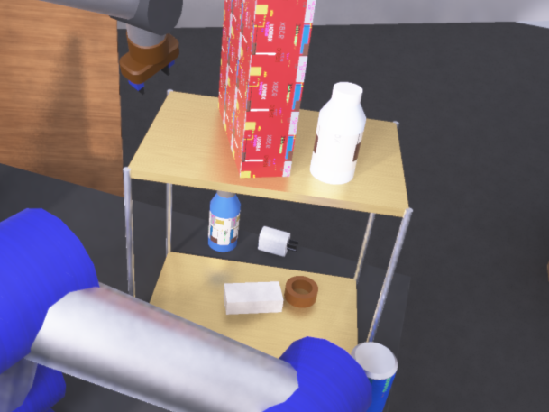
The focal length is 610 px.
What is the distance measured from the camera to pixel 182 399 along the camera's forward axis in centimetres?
50.3

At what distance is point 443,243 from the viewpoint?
2342 mm

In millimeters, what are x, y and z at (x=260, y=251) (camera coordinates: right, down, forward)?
(-24, 76, 1019)

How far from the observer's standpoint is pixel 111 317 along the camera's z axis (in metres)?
0.48

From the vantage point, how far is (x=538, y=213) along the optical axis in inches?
101.95

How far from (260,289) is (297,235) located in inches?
54.86

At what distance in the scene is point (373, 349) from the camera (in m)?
0.69

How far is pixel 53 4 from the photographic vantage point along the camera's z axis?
4.530ft

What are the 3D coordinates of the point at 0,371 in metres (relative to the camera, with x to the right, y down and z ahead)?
(-0.198, 0.120, 0.436)

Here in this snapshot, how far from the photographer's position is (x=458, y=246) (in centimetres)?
233.9

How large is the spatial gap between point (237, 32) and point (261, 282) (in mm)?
400

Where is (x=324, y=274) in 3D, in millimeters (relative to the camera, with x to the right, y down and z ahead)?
(81, 111, 989)

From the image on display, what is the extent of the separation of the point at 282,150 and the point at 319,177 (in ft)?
0.18

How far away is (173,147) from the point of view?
2.285 feet

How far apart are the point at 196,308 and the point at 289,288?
0.14 m

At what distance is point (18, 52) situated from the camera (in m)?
1.44

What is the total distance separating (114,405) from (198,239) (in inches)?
13.48

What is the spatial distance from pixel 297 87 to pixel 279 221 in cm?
174.3
